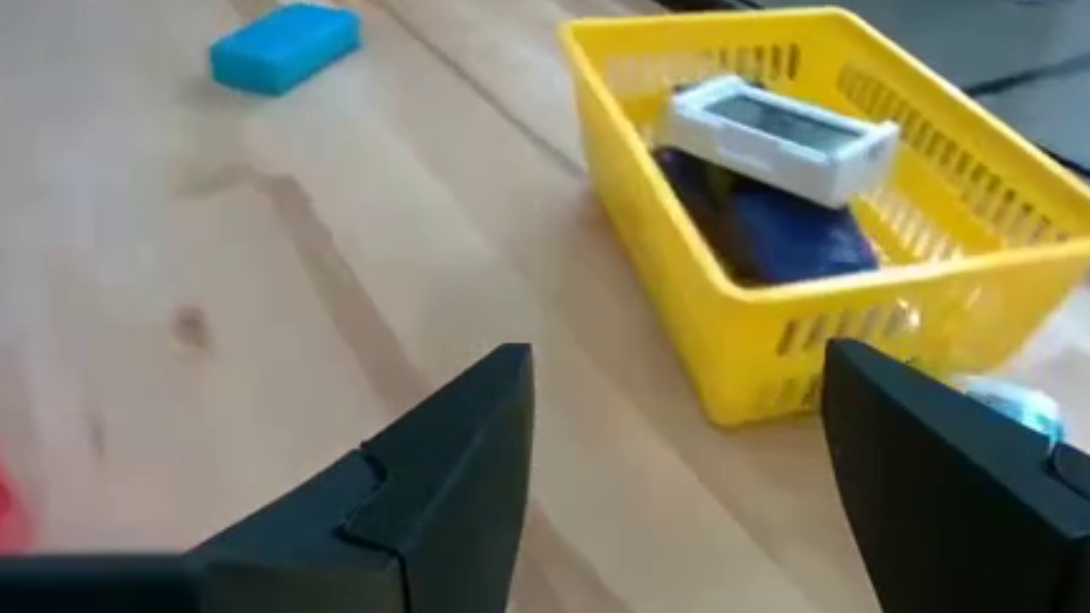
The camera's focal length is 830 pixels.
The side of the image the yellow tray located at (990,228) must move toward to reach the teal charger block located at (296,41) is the left.
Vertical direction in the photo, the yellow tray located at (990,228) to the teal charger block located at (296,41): up.
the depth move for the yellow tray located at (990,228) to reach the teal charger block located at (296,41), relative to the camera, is farther
